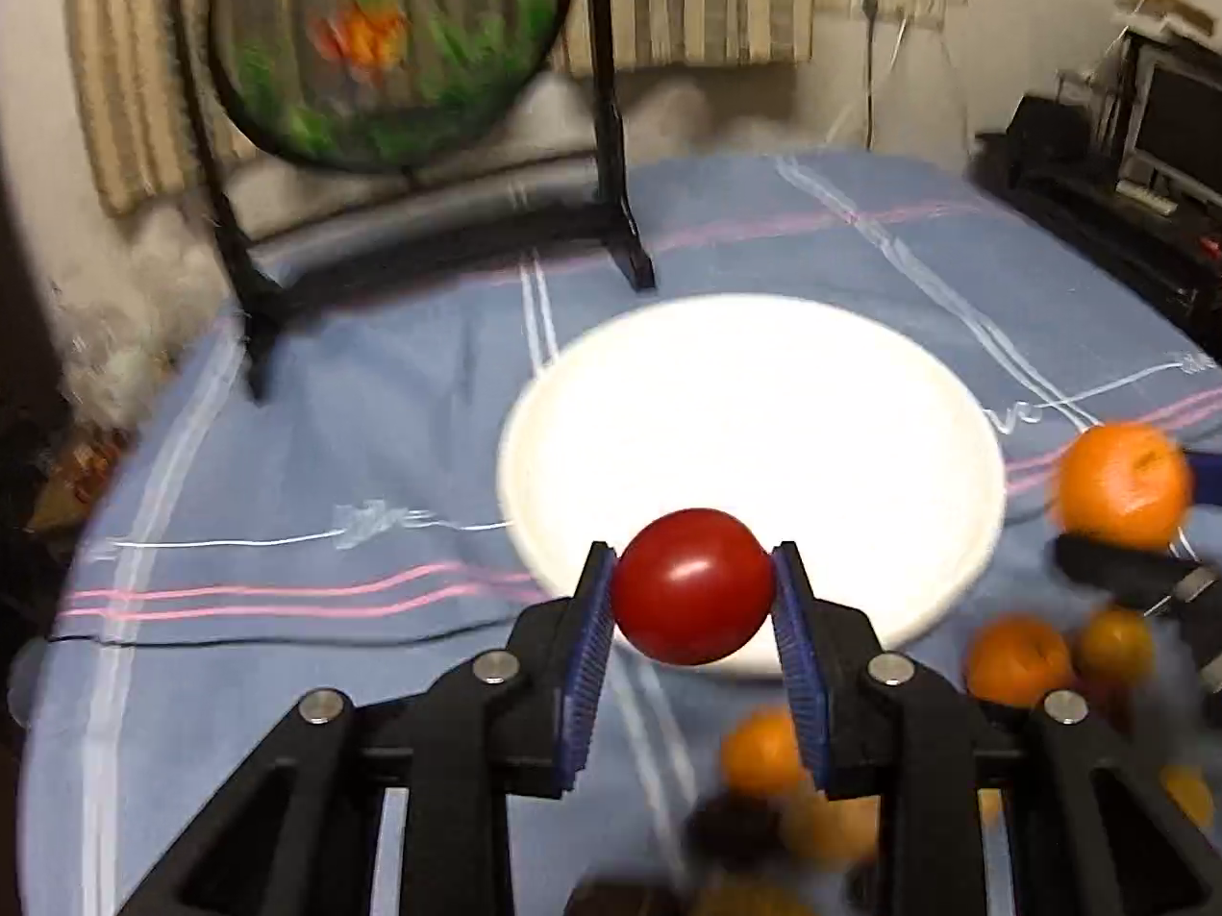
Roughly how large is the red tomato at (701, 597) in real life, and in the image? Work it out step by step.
Physical size ≈ 2.9 cm
Endpoints: (637, 533), (746, 642)
Size in pixels = √((746 − 637)² + (642 − 533)²) = 154 px
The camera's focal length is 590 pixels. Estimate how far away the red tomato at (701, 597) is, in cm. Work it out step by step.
Distance from the camera = focal length × physical size ÷ size in pixels = 590 × 2.9 ÷ 154 = 11.1 cm
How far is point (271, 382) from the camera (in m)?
0.39
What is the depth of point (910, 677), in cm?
7.2
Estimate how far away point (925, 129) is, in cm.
118.8
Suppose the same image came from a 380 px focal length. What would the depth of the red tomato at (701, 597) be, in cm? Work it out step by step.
Distance from the camera = focal length × physical size ÷ size in pixels = 380 × 2.9 ÷ 154 = 7.2 cm
